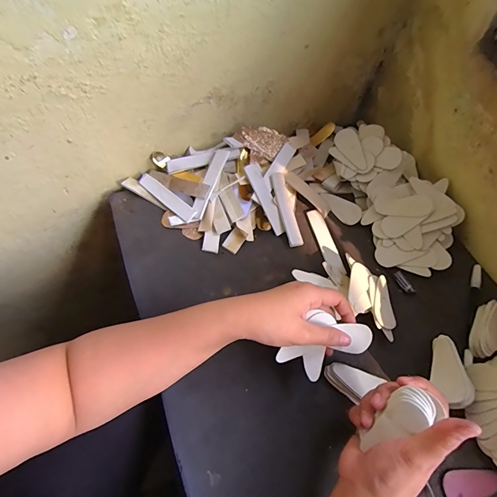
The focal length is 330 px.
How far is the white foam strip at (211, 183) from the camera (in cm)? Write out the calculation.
Edge pixels: (224, 148), (193, 220)
Actual size ≈ 10.9 cm
Size in the image = √((224 − 193)² + (220 − 148)²) = 78 px
Depth = focal length × actual size ÷ size in the image = 330 × 10.9 ÷ 78 = 46.1 cm
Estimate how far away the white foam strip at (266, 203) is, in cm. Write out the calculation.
Edge pixels: (249, 164), (283, 233)
Actual size ≈ 10.9 cm
Size in the image = √((283 − 249)² + (233 − 164)²) = 77 px
Depth = focal length × actual size ÷ size in the image = 330 × 10.9 ÷ 77 = 46.7 cm
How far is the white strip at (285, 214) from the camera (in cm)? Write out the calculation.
Edge pixels: (276, 173), (298, 246)
Actual size ≈ 10.9 cm
Size in the image = √((298 − 276)² + (246 − 173)²) = 76 px
Depth = focal length × actual size ÷ size in the image = 330 × 10.9 ÷ 76 = 47.3 cm
